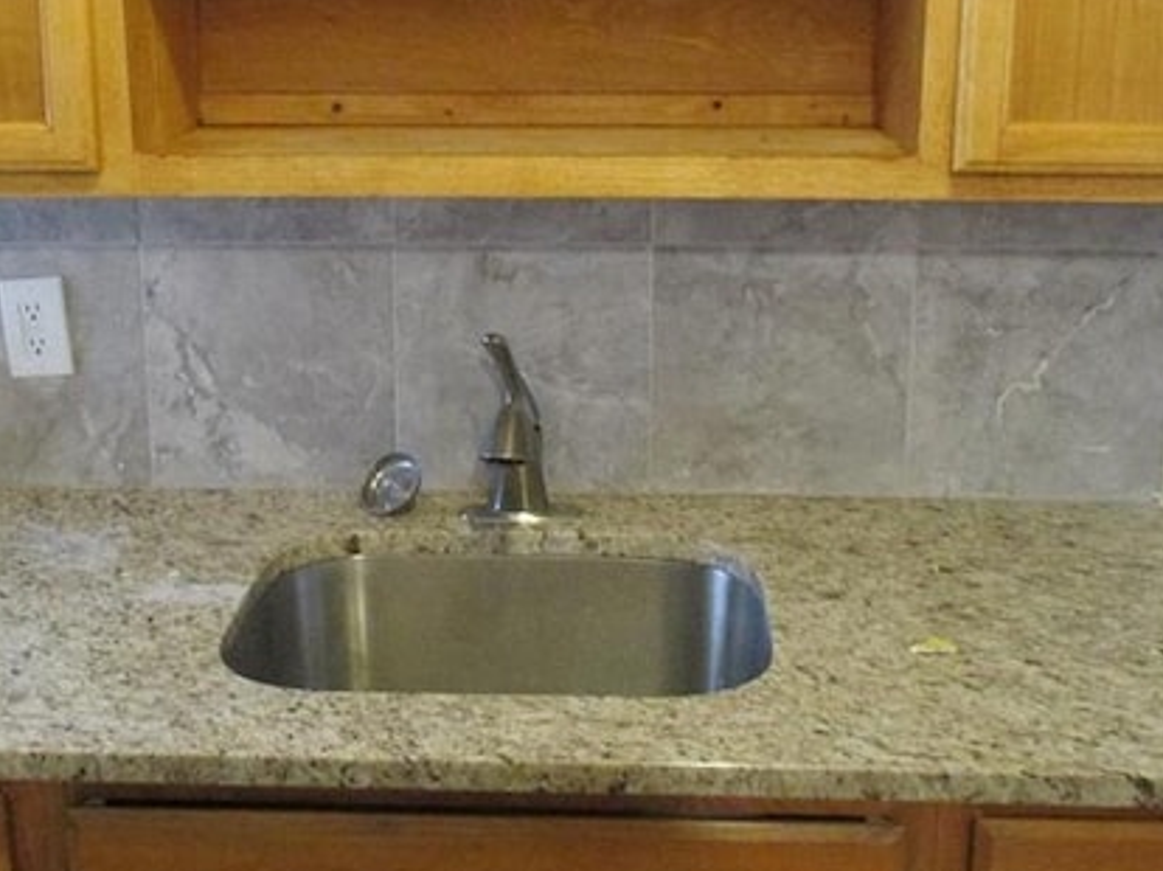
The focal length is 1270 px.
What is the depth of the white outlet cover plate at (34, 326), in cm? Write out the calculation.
Opposite edges: (29, 277), (41, 378)
Physical size ≈ 13.2 cm
Size in pixels = √((41 - 29)² + (378 - 277)²) = 102 px
Distance = focal length × physical size / size in pixels = 1270 × 13.2 / 102 = 164.4 cm
